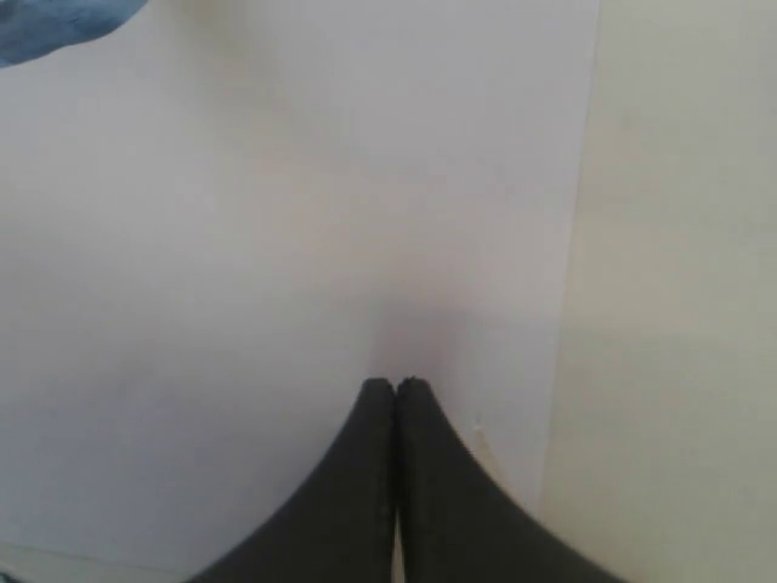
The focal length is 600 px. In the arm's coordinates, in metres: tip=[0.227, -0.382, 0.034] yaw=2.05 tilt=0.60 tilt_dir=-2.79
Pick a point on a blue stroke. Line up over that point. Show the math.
Blue stroke: pixel (55, 27)
Spot straight below the gripper: (387, 422)
Gap right in the image ≈ -0.086 m
Gap up in the image ≈ 0.097 m
Image right, in the arm's axes = (cos(yaw), sin(yaw)) = (cos(2.05), sin(2.05)) = (-0.461, 0.887)
Image up, in the arm's axes = (-sin(yaw), cos(yaw)) = (-0.887, -0.461)
Move = gap right × image right + gap up × image up = -0.086 × (-0.461, 0.887) + 0.097 × (-0.887, -0.461) = (-0.046, -0.121) m
Goal = tip + move = (0.227, -0.382) + (-0.046, -0.121) = (0.181, -0.503) m
Length of the move = √((-0.046)² + (-0.121)²) = 0.129 m
Lined up before moving (within 0.02 m)? 0.129 ≥ 0.02, so no
